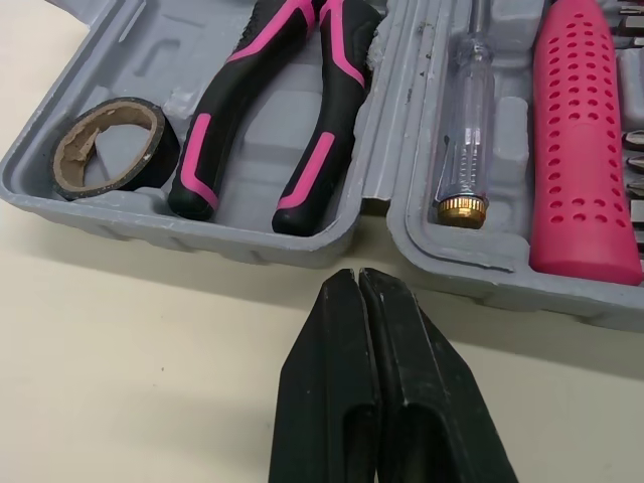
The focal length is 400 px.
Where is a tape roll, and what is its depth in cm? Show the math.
Location: (153, 166)
Edges: (54, 154), (177, 137)
Size in pixels = √((177 - 54)² + (154 - 137)²) = 124 px
True size ≈ 4.2 cm
Depth = focal length × true size / size in pixels = 400 × 4.2 / 124 = 13.5 cm
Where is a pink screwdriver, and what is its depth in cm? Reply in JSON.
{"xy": [582, 228], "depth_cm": 9.3}
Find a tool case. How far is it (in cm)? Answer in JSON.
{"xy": [157, 50], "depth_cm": 16.1}
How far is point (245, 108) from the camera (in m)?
0.133
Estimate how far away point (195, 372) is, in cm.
10.6
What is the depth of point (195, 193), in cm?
11.2
